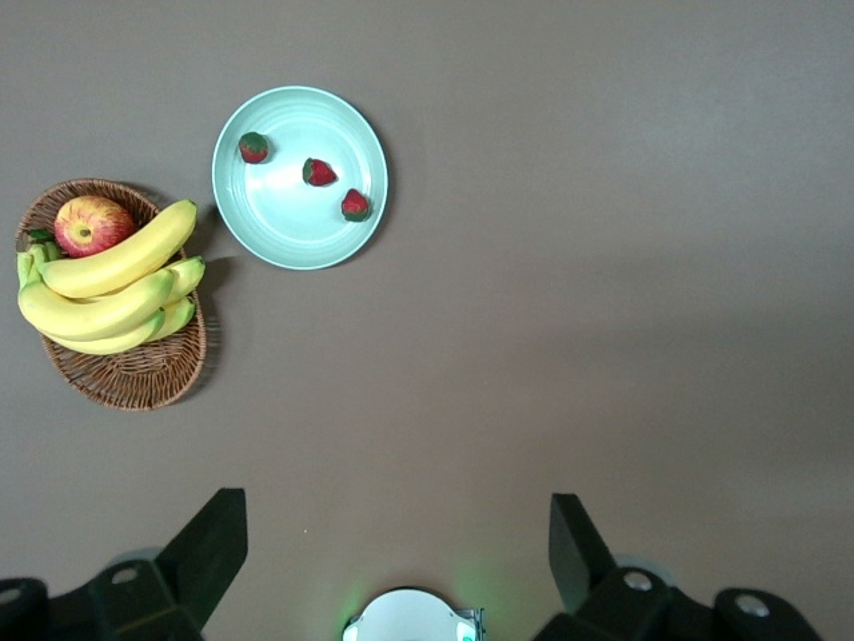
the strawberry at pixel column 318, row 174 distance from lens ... 22.7 in.
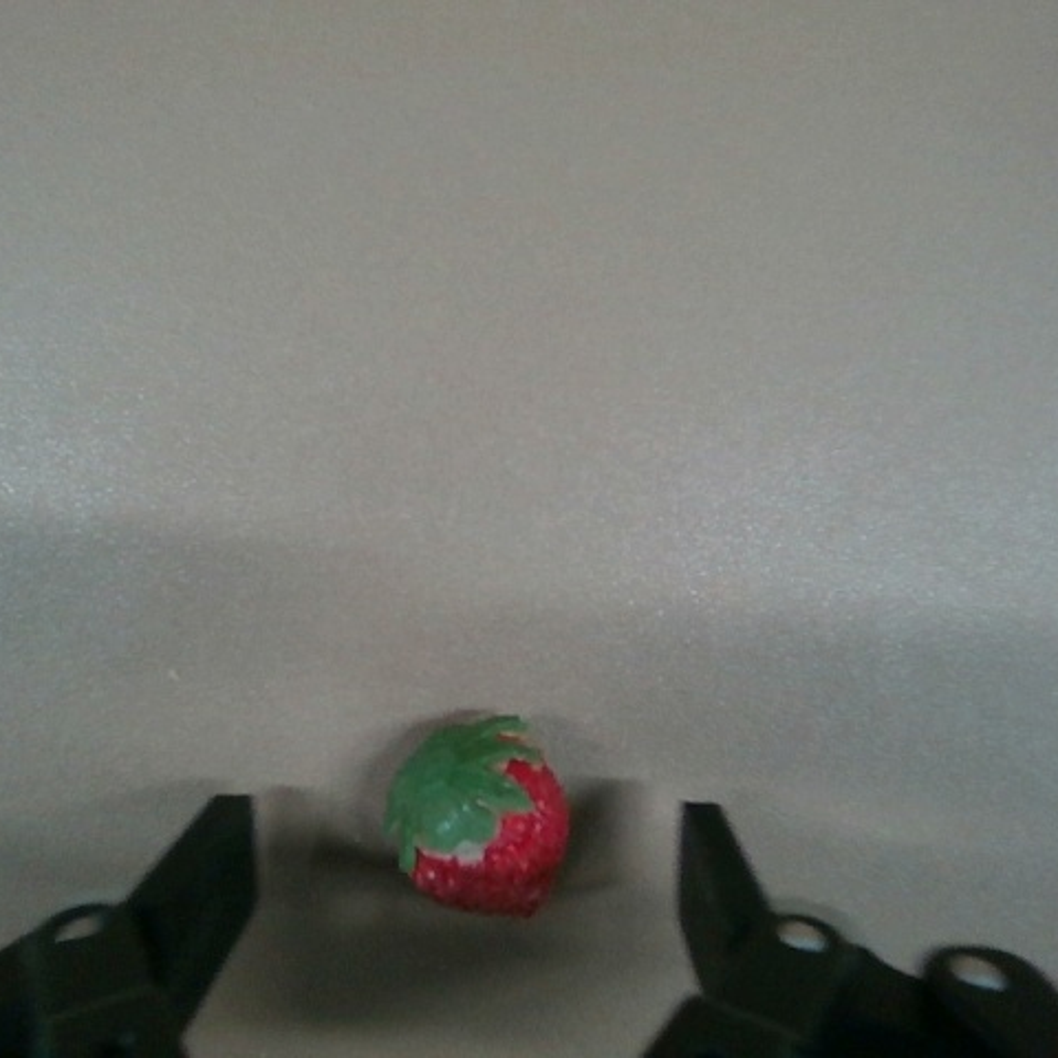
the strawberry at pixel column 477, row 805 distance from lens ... 5.4 in.
